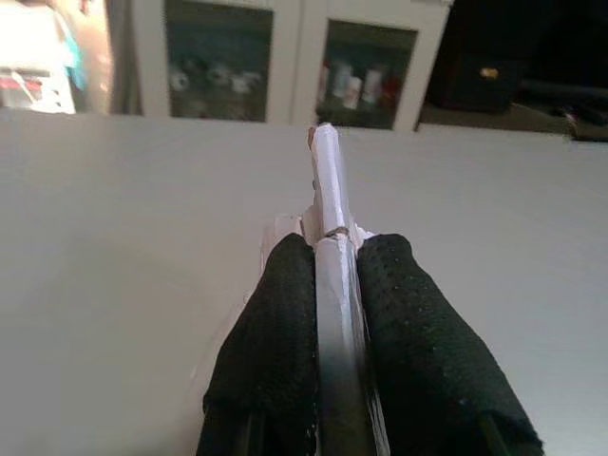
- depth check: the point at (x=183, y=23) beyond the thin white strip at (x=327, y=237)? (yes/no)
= yes
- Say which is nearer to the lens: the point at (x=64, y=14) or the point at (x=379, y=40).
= point at (x=379, y=40)
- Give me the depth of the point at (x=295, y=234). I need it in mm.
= 93
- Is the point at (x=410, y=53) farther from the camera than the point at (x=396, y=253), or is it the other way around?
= point at (x=410, y=53)
